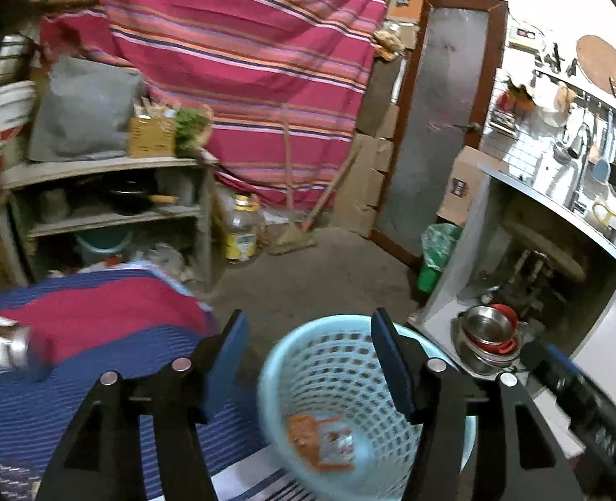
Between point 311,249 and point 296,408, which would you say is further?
point 311,249

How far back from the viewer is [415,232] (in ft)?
5.10

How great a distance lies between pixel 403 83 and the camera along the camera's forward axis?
134.8 centimetres

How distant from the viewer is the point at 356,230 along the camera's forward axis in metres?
1.86

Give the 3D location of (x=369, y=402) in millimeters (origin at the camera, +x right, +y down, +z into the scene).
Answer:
(103, 256, 378)

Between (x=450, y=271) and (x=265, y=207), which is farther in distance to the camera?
(x=265, y=207)

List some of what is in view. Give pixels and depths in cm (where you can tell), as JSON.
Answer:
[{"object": "light blue perforated plastic basket", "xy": [334, 361], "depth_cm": 36.1}, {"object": "clear printed wrapper", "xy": [338, 442]}, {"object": "crushed silver can", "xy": [7, 349]}, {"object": "green bin", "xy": [435, 256], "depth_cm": 100.5}, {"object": "oil bottle", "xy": [239, 230], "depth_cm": 118.7}, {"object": "broom", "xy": [296, 230], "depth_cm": 153.7}]

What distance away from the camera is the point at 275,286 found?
3.932ft

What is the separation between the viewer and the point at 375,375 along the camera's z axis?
1.191 ft

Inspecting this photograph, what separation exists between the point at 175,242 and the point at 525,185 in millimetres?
1309

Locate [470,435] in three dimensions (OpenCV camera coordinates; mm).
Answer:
(178, 203, 190)

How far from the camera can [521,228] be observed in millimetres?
643

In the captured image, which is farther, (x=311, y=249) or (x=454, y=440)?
(x=311, y=249)

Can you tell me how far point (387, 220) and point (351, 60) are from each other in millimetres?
1074

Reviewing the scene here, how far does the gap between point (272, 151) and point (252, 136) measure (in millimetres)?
149

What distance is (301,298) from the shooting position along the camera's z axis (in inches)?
45.73

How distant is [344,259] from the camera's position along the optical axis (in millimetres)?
1545

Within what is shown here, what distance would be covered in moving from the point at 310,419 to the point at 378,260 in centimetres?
134.4
